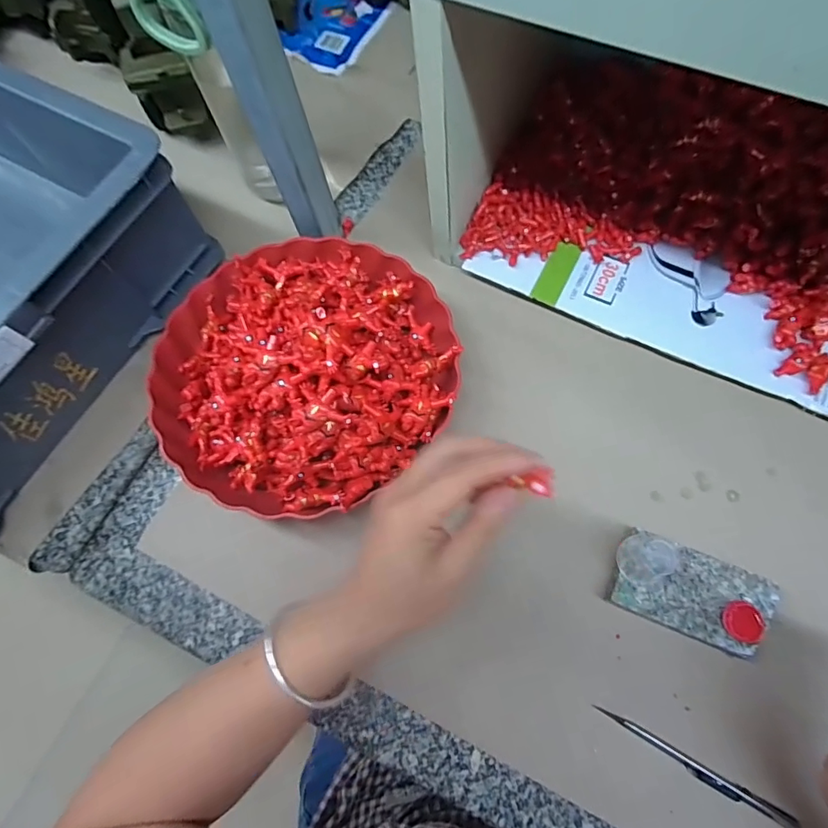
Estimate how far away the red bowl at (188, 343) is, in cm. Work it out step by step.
Edge pixels: (148, 378), (460, 378)
Real size: about 25.2 cm
Size in pixels = 460 - 148 = 312 px
Focal length: about 490 px
Depth = focal length * real size / size in pixels = 490 * 25.2 / 312 = 39.6 cm
